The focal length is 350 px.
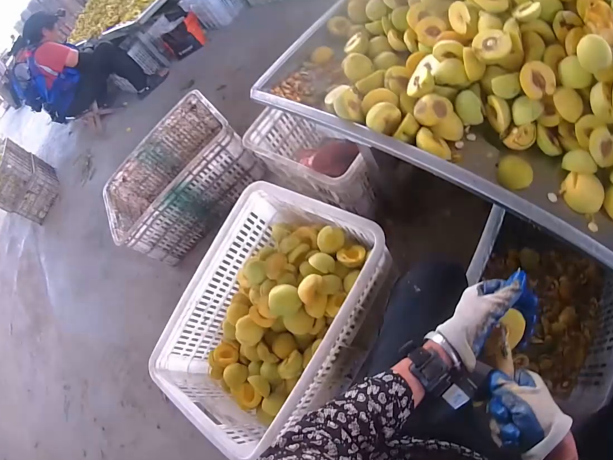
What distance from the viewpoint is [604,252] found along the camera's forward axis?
1.053 ft

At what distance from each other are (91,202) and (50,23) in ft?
3.693

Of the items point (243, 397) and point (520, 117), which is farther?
point (243, 397)

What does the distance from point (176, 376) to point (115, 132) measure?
1731mm

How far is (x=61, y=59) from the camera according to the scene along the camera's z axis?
1345 mm

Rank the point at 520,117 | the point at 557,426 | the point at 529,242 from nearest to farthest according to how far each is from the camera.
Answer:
the point at 557,426, the point at 520,117, the point at 529,242

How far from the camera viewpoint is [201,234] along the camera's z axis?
1214 millimetres

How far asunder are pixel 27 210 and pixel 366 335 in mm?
2338

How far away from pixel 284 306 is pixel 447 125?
480 mm

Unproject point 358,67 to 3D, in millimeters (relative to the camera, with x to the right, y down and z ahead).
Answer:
(105, -322, 624)

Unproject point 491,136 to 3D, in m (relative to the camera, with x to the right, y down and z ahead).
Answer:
(0.310, -0.156, 0.501)

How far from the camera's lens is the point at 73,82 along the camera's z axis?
58.71 inches

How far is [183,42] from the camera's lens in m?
1.758

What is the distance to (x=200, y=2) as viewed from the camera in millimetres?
1719

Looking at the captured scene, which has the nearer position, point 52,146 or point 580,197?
point 580,197

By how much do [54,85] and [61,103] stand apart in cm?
13.9

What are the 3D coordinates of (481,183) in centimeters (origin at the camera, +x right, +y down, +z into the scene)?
(24.2, -6.4, 42.8)

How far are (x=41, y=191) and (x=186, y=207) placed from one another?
5.275ft

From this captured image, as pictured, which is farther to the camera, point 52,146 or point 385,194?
point 52,146

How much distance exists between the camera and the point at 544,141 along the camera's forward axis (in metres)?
0.427

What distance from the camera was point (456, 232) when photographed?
934mm

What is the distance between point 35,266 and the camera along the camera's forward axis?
1806 mm

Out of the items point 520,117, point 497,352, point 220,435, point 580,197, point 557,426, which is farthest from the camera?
point 220,435
